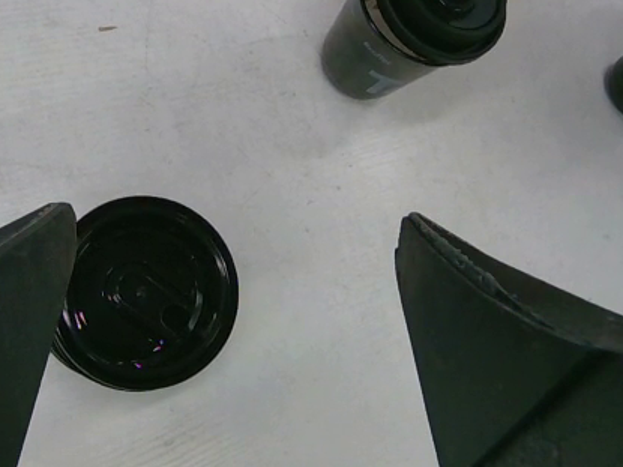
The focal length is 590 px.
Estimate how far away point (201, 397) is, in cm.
34.7
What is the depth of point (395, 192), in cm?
42.7
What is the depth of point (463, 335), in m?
0.101
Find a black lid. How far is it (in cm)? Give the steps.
Position in the image: (147, 319)
Opposite edges: (132, 389), (171, 201)
Apparent size = sqrt((171 - 132)^2 + (389 - 201)^2) = 192 px
Actual size: about 8.8 cm
Depth = focal length * actual size / apparent size = 590 * 8.8 / 192 = 27.0 cm
